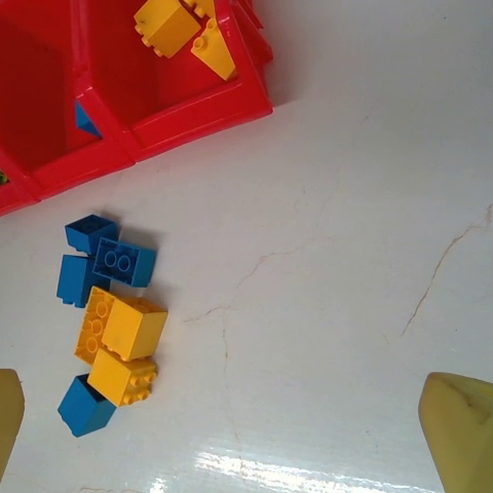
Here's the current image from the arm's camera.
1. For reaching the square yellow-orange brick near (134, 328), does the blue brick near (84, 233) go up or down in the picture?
down
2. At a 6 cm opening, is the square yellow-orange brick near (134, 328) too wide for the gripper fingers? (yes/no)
no
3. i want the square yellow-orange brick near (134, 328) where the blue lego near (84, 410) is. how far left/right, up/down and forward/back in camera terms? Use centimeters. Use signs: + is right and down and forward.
-4.4, +7.0, +1.8
